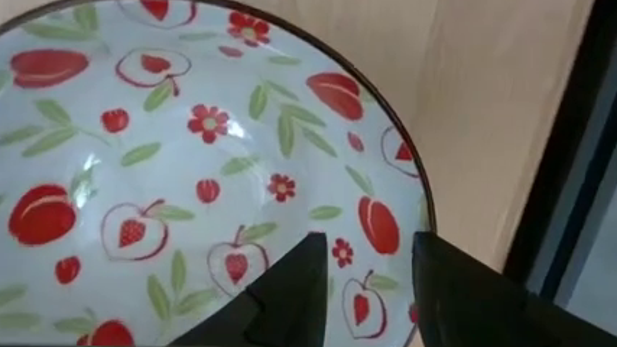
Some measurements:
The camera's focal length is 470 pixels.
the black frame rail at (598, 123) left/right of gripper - right
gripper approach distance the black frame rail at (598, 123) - 0.052 m
